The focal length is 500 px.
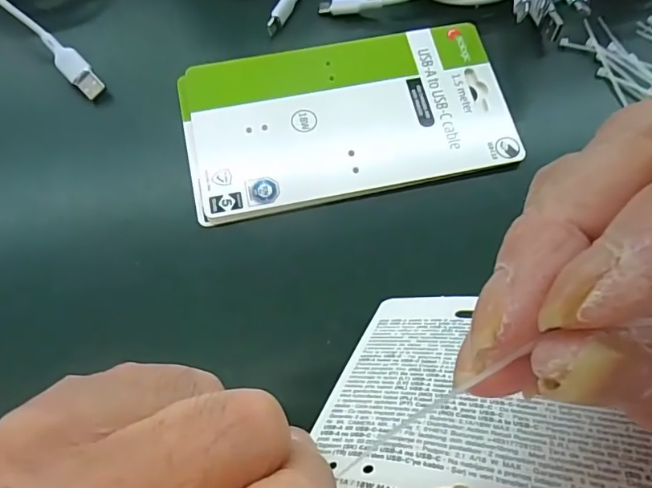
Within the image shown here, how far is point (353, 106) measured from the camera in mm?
285

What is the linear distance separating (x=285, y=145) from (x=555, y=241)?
8.07 inches

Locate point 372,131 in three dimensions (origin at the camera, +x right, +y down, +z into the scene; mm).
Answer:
(26, -63, 279)

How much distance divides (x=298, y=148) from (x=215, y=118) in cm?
5.0

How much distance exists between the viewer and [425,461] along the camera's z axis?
0.136 m

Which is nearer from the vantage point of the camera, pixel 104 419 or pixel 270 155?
pixel 104 419

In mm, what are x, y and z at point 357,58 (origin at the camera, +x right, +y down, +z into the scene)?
(19, -110, 296)

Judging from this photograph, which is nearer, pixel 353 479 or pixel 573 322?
pixel 573 322

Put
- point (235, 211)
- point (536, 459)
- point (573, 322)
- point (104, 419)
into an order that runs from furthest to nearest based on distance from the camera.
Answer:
point (235, 211) → point (536, 459) → point (104, 419) → point (573, 322)

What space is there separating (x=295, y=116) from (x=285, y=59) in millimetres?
39

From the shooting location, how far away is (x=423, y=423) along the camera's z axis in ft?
0.486

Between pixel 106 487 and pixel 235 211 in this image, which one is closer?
pixel 106 487

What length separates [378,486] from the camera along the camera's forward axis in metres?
0.131

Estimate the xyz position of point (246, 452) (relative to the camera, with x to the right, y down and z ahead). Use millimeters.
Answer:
(-16, 43, 103)

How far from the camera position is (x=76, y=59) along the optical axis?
11.03 inches

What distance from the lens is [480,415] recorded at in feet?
0.482

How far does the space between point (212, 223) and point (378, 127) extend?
0.106m

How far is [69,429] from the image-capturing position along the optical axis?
0.105 meters

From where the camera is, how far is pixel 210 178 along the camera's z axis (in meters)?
0.268

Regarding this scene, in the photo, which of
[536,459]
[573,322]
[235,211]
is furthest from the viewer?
[235,211]

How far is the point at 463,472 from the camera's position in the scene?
131 millimetres

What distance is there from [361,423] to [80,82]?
0.244m
